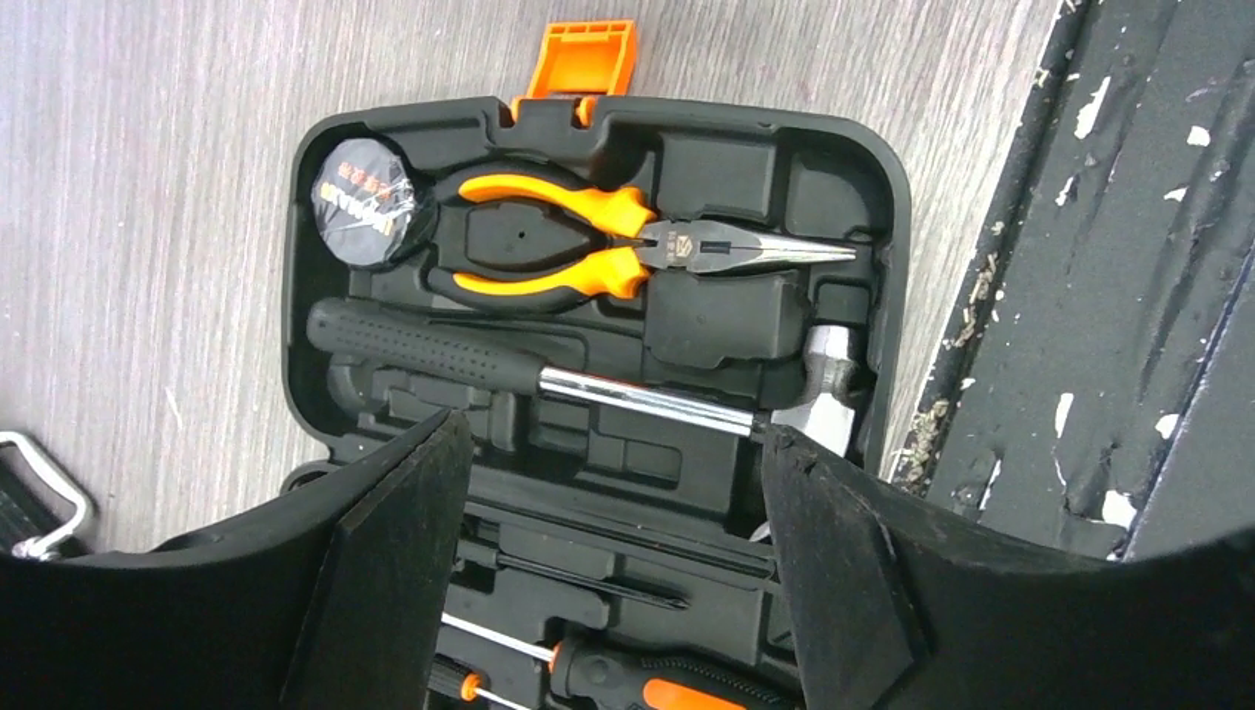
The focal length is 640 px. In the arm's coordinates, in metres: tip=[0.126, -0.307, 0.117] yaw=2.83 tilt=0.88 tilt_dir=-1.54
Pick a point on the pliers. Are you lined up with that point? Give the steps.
Pliers: at (703, 244)
Where the gripper would land, going straight down: (700, 398)
Error right in the picture ≈ -0.001 m
Error up in the picture ≈ 0.052 m
Picture right, in the arm's axes = (cos(yaw), sin(yaw)) = (cos(2.83), sin(2.83)) = (-0.952, 0.307)
Picture up, in the arm's axes = (-sin(yaw), cos(yaw)) = (-0.307, -0.952)
Move = error right × picture right + error up × picture up = -0.001 × (-0.952, 0.307) + 0.052 × (-0.307, -0.952) = (-0.015, -0.050) m
Goal = tip + move = (0.126, -0.307) + (-0.015, -0.050) = (0.111, -0.357) m
Length of the move = √((-0.015)² + (-0.050)²) = 0.052 m
Lined up (within 0.02 m)? 0.052 ≥ 0.02, so no
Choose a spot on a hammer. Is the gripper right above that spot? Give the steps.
Hammer: at (354, 329)
Where the gripper would land, going straight down: (700, 398)
Error right in the picture ≈ -0.152 m
Error up in the picture ≈ 0.022 m
Picture right, in the arm's axes = (cos(yaw), sin(yaw)) = (cos(2.83), sin(2.83)) = (-0.952, 0.307)
Picture up, in the arm's axes = (-sin(yaw), cos(yaw)) = (-0.307, -0.952)
Move = error right × picture right + error up × picture up = -0.152 × (-0.952, 0.307) + 0.022 × (-0.307, -0.952) = (0.138, -0.068) m
Goal = tip + move = (0.126, -0.307) + (0.138, -0.068) = (0.264, -0.375) m
Length of the move = √(0.138² + (-0.068)²) = 0.154 m
Lined up (within 0.02 m)? 0.154 ≥ 0.02, so no
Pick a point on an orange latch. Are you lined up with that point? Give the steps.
Orange latch: at (586, 62)
Where the gripper would land, going straight down: (700, 398)
Error right in the picture ≈ -0.051 m
Error up in the picture ≈ 0.125 m
Picture right, in the arm's axes = (cos(yaw), sin(yaw)) = (cos(2.83), sin(2.83)) = (-0.952, 0.307)
Picture up, in the arm's axes = (-sin(yaw), cos(yaw)) = (-0.307, -0.952)
Move = error right × picture right + error up × picture up = -0.051 × (-0.952, 0.307) + 0.125 × (-0.307, -0.952) = (0.010, -0.135) m
Goal = tip + move = (0.126, -0.307) + (0.010, -0.135) = (0.136, -0.442) m
Length of the move = √(0.010² + (-0.135)²) = 0.135 m
Lined up (within 0.02 m)? 0.135 ≥ 0.02, so no
